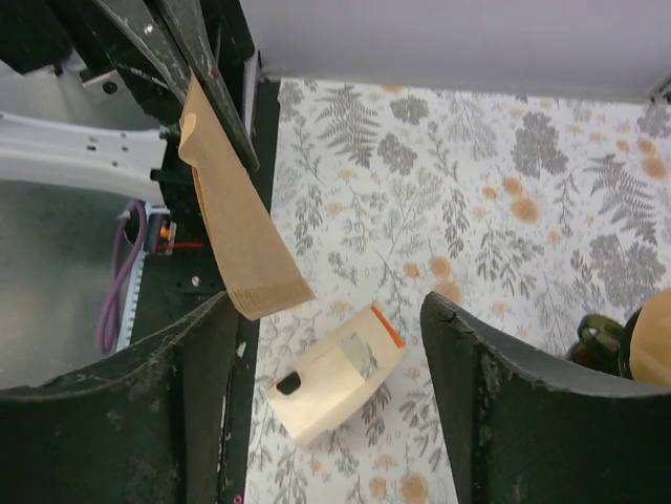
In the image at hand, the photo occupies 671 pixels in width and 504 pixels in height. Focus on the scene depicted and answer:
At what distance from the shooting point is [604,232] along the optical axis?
576 millimetres

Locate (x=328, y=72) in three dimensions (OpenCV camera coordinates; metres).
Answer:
(-0.008, -0.294, 0.667)

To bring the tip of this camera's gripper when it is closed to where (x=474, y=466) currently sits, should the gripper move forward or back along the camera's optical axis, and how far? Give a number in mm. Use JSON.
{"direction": "back", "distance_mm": 59}

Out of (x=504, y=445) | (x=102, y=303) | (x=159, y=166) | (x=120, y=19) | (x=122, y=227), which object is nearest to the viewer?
(x=504, y=445)

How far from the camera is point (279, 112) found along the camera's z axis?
2.027 ft

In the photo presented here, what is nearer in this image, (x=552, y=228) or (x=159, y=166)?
(x=159, y=166)

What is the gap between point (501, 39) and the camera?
646mm

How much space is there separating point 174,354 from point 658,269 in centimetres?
67.2

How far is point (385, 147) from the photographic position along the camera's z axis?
1.990 ft

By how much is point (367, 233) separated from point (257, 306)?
41.5 cm

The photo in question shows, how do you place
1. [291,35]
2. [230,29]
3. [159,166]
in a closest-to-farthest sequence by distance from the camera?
[230,29]
[159,166]
[291,35]

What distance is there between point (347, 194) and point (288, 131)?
0.442 ft

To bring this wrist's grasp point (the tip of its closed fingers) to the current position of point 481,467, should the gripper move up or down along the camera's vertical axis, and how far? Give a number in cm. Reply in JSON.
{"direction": "down", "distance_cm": 2.8}

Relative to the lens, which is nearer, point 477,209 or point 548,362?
point 548,362

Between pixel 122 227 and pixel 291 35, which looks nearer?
pixel 122 227

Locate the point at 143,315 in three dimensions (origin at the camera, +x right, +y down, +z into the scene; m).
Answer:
(-0.224, 0.073, 0.480)

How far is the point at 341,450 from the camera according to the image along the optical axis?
1.451 feet

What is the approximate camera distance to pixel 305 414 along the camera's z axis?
0.45m

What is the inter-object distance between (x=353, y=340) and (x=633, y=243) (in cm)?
42.5

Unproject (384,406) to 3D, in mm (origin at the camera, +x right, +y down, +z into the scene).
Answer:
(57, 173, 463)

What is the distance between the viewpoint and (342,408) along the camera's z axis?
17.49 inches

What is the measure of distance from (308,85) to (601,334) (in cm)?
52.3

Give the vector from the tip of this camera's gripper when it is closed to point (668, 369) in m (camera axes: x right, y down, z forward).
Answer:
(0.222, 0.058, 0.118)

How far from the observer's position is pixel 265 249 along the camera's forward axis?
0.15 m

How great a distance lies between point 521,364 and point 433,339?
0.141 ft

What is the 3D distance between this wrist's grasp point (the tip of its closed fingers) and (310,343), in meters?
0.35

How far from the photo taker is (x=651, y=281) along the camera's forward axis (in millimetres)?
550
